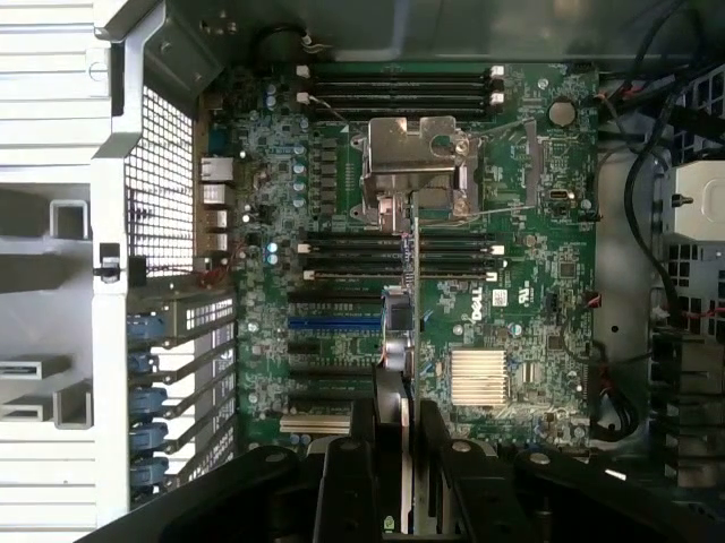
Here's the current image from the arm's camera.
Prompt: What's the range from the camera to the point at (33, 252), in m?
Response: 0.380

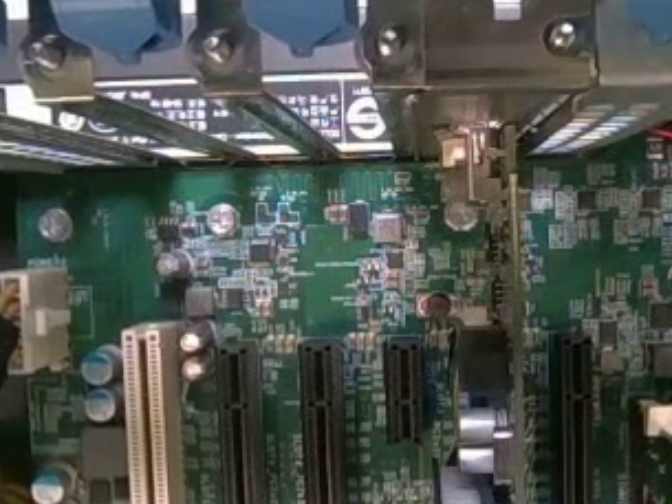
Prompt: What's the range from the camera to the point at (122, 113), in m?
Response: 0.127

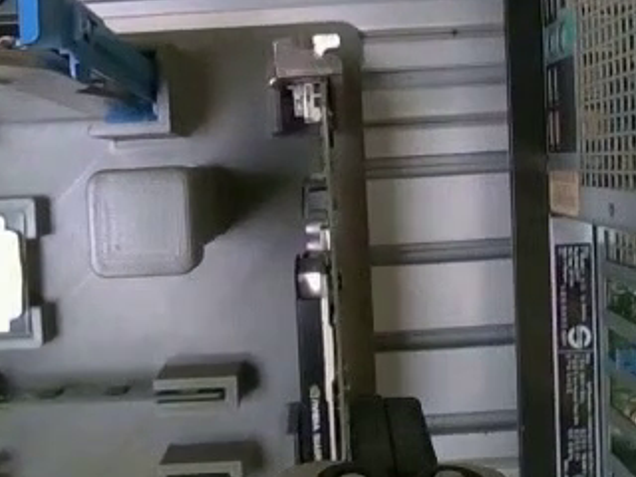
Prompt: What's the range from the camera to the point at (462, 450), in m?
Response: 0.362

